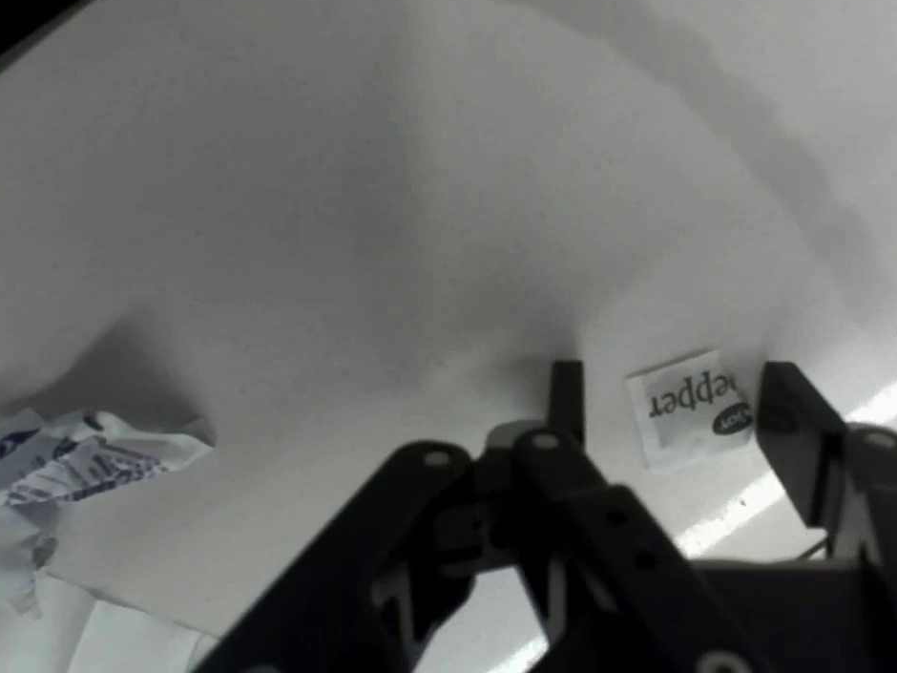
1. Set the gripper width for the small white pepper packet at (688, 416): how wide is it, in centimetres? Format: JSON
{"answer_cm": 3.0}
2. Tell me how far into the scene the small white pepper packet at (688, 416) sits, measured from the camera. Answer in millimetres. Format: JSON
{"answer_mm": 171}
